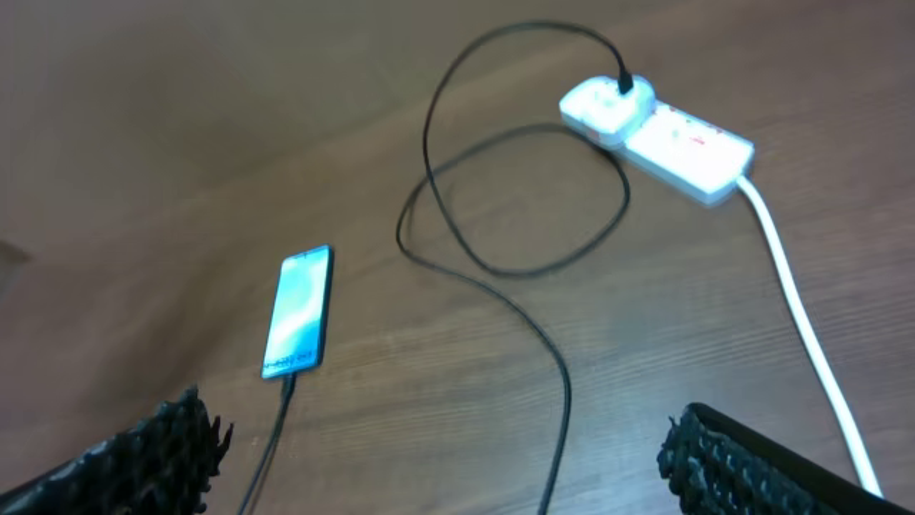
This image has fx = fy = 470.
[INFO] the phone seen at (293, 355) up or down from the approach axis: down
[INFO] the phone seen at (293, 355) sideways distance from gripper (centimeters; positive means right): -17.4
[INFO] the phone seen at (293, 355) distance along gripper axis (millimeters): 335
